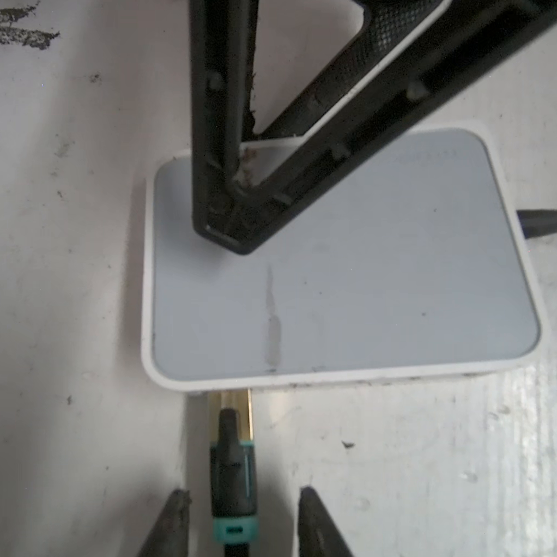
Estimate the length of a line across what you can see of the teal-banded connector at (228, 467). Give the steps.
Physical size ≈ 1.1 cm
Opposite edges: (210, 468), (255, 466)
Size in the image = √((255 - 210)² + (468 - 466)²) = 45 px
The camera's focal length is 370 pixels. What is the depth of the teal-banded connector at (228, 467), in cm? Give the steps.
Distance from the camera = focal length · physical size / size in the image = 370 · 1.1 / 45 = 9.0 cm
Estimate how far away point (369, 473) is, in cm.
10.4
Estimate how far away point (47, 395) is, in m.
0.117
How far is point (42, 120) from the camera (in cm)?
15.2
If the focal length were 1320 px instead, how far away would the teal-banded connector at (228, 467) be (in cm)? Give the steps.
Distance from the camera = focal length · physical size / size in the image = 1320 · 1.1 / 45 = 32.3 cm
